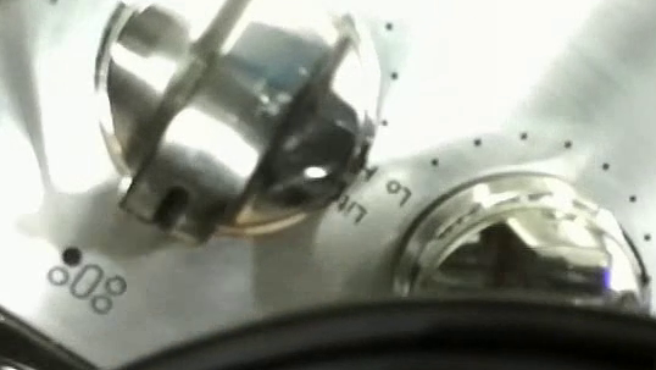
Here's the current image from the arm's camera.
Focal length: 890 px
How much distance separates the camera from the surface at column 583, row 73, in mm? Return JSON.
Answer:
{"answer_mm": 173}
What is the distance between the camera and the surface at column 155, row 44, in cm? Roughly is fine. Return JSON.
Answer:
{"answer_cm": 15}
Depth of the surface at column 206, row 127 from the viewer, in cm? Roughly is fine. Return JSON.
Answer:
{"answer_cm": 14}
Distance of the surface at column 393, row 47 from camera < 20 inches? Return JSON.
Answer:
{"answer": true}
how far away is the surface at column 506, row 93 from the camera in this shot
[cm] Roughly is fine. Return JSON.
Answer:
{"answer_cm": 17}
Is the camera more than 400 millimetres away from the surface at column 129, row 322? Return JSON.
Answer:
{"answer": false}
